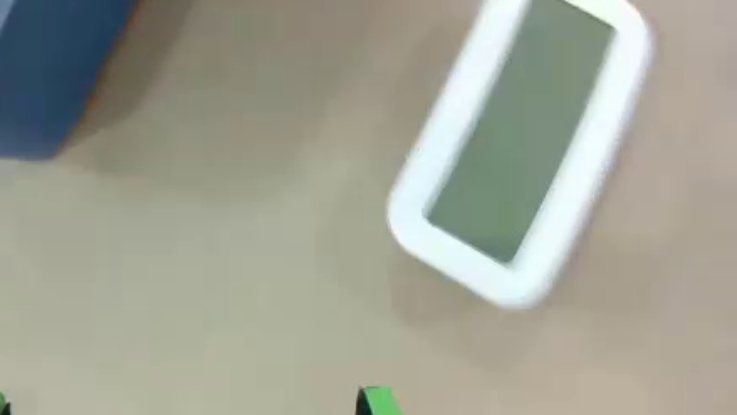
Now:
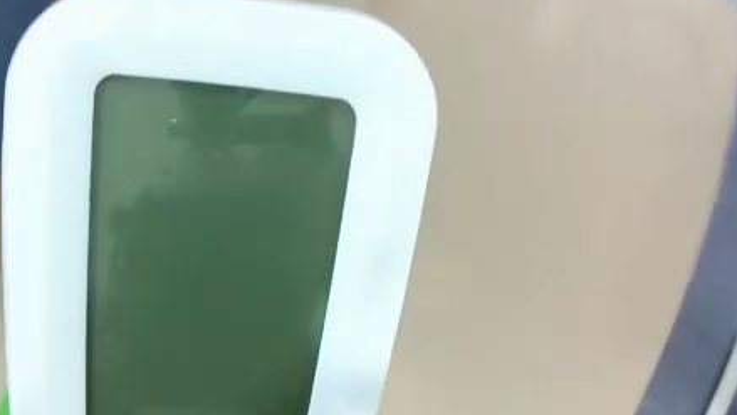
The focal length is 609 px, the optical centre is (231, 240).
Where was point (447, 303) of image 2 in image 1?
hidden
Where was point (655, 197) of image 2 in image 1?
out of view
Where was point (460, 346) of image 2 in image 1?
[578, 276]
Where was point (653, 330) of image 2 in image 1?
out of view
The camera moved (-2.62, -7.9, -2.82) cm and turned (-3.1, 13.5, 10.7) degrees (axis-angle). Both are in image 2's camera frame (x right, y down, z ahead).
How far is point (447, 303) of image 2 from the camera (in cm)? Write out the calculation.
Match in image 1: hidden, so can't triangulate
Depth by eye ≈ 30.7 cm
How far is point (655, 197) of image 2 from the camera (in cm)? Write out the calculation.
Match in image 1: out of view, so can't triangulate
Depth by eye ≈ 28.4 cm
